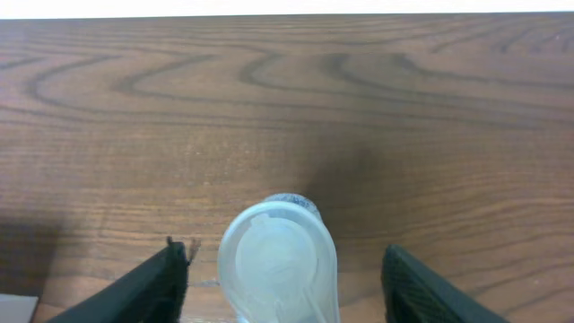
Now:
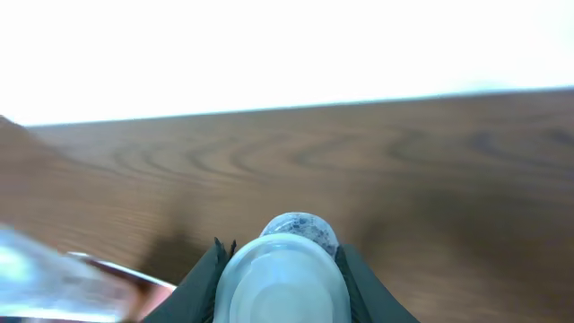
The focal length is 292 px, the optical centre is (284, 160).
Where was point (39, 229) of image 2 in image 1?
out of view
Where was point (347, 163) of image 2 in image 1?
[189, 91]
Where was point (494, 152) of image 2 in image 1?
[347, 78]
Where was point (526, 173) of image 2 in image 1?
[374, 99]
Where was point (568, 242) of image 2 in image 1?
[401, 165]
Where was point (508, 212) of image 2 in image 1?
[356, 139]
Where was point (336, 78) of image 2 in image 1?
out of view
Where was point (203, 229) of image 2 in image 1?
out of view
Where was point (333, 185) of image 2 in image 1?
[170, 119]
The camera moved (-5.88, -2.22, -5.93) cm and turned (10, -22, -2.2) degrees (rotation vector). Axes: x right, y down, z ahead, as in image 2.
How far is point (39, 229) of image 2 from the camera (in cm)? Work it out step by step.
In image 1: out of view, so can't triangulate
Depth ≈ 54.5 cm
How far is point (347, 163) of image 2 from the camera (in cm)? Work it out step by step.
In image 1: (189, 91)
Lens distortion: small
With the camera's turn undone = (189, 91) rotated by (-10, 22, 2.2) degrees = (307, 144)
Shift in x = 307 − 347 = -40 px
Pixels from centre = 307 − 284 = 23 px
Depth = (focal length × move right − pixels from centre × move ahead) / shift = (292 × (-5.88) − 23 × (-5.93)) / (-40) = (-1716.96 − (-136.39)) / (-40) = -1580.57 / (-40) = 39.5 cm
